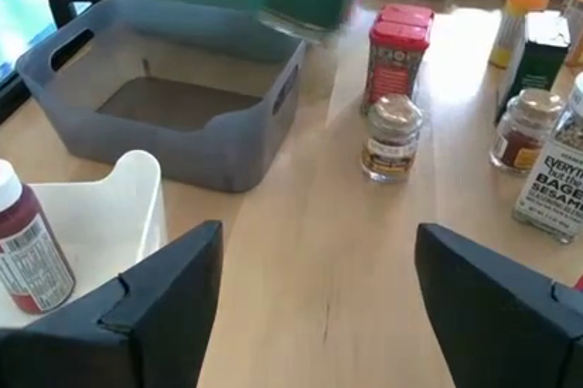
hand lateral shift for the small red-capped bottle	Left by 14.4cm.
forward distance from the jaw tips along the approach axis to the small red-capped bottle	10.3cm.
